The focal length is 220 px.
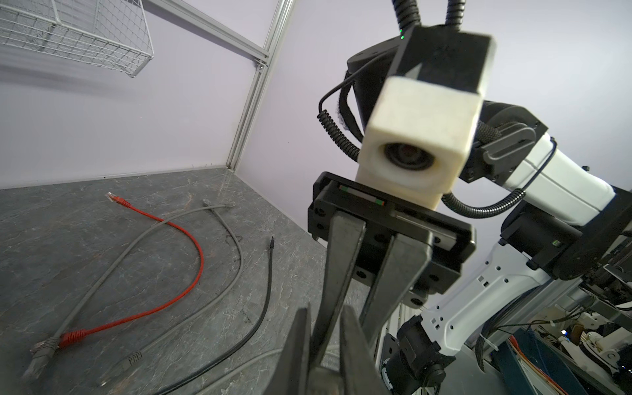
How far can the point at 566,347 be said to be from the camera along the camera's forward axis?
2.965 feet

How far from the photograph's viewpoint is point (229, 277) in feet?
1.53

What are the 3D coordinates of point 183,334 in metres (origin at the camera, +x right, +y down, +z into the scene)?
(-0.213, 0.204, 0.346)

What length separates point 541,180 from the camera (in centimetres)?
25.9

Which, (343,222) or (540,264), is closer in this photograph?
(343,222)

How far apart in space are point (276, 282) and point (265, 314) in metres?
0.09

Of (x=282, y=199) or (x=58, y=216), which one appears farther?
(x=282, y=199)

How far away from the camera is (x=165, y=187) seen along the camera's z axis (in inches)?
23.32

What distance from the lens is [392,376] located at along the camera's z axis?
42.4cm

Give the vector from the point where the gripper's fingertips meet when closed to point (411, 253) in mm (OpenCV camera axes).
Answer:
(49, -22, 23)

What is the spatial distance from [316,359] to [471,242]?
0.332ft

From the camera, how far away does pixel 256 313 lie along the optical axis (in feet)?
1.42

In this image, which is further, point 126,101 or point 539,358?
point 539,358

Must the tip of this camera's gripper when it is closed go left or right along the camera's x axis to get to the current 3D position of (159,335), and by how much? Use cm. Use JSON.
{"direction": "left", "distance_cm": 23.8}

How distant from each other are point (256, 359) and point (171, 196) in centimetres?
43.0

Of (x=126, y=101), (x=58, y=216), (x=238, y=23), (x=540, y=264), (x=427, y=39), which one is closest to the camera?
(x=427, y=39)

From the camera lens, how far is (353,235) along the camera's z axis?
12.4 cm

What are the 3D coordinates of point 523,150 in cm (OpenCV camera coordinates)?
(17.3, -3.5, 18.9)

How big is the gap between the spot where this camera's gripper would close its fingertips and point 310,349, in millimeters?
23

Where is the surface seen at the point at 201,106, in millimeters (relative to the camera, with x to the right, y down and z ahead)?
(-359, -250, 677)

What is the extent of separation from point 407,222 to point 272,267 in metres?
0.47

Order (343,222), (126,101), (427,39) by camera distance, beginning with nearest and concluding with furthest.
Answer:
(427,39) → (343,222) → (126,101)

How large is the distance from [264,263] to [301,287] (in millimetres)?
106

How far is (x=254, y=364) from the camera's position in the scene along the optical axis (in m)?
0.36

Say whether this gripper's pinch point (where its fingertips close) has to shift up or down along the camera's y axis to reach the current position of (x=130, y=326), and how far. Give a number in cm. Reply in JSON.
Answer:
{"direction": "down", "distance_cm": 12.8}

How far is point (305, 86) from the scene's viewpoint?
748 millimetres

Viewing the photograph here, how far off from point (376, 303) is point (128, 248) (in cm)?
48.4
